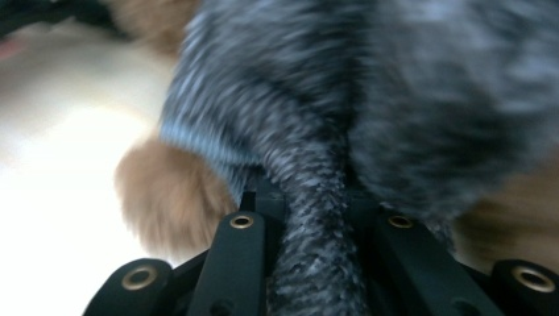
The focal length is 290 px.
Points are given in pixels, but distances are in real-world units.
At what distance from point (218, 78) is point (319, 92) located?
31 millimetres

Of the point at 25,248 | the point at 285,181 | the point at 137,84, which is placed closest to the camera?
the point at 285,181

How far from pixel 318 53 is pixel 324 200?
1.58 inches

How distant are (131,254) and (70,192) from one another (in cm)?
5.9

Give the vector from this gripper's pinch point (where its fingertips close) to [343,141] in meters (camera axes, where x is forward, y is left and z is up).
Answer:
(-0.027, -0.010, 0.011)

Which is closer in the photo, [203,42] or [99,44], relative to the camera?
[203,42]

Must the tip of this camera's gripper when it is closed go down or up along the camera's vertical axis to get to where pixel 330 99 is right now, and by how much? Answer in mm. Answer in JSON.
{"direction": "up", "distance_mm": 24}

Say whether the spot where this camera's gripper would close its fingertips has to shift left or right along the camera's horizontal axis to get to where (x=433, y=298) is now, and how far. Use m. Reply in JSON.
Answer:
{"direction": "right", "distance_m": 0.018}

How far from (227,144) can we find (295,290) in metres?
0.049

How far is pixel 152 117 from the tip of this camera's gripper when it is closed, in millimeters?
92

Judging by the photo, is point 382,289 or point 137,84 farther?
point 137,84

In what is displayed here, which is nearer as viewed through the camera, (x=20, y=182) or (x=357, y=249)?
(x=357, y=249)

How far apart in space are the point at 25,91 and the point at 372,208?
7.88 inches

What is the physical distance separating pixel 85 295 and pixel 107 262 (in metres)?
0.016

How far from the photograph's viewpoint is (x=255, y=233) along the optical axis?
67mm

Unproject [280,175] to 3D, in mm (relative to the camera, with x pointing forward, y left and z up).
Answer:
(82, 0, -5)

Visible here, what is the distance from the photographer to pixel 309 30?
3.02 inches

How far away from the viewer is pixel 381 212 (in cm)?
7.5

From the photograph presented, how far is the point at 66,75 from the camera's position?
16.7 cm

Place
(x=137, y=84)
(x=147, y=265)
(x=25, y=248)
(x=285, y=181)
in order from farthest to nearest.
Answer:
(x=137, y=84), (x=25, y=248), (x=285, y=181), (x=147, y=265)

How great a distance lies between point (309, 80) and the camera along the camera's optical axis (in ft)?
0.268

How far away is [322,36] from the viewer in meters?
0.077

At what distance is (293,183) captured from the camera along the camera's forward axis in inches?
3.11

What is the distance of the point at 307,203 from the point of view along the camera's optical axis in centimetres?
7.5

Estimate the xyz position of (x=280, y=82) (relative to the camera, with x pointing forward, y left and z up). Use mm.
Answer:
(84, 0, 22)

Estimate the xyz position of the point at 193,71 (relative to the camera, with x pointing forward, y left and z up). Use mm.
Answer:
(87, 26, 26)

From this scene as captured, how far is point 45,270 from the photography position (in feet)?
0.425
